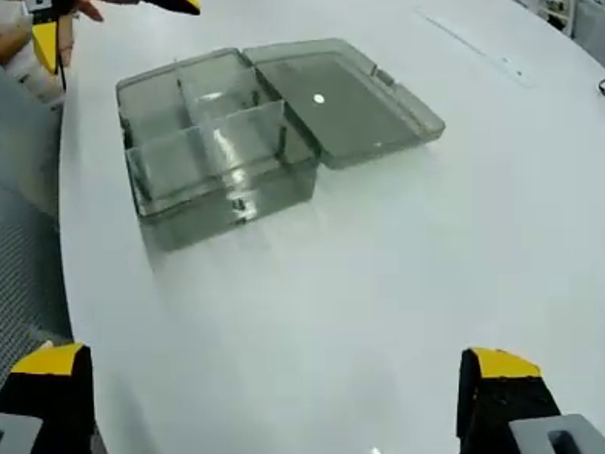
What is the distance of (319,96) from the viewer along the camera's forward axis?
25.6 centimetres

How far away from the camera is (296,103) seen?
247mm

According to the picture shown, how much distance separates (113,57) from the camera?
0.343 meters

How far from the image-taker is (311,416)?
156 millimetres

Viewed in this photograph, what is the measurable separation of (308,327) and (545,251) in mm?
205

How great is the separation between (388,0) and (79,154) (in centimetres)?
56.5

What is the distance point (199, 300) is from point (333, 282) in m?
0.083

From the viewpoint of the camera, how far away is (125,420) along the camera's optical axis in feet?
0.468

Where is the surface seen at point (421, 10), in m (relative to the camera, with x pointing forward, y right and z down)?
(0.470, 0.227, -0.390)

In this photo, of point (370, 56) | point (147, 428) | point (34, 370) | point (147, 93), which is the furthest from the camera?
point (370, 56)

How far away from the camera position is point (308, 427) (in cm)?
15.2

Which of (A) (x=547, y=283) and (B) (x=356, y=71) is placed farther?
(B) (x=356, y=71)

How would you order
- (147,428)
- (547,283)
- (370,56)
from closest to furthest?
1. (147,428)
2. (547,283)
3. (370,56)

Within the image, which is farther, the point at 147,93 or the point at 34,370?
the point at 147,93

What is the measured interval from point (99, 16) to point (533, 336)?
1.605 ft

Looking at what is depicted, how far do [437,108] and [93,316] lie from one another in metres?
0.353

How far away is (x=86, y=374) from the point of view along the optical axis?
0.084m

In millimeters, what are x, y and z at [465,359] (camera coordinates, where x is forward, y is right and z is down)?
(100, 59, 48)

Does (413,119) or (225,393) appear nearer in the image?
(225,393)

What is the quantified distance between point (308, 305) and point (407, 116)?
173 millimetres

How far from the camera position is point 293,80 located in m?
0.265

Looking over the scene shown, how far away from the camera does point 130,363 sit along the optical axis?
0.530 feet

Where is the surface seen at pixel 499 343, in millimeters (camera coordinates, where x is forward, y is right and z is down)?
(178, 132, 79)
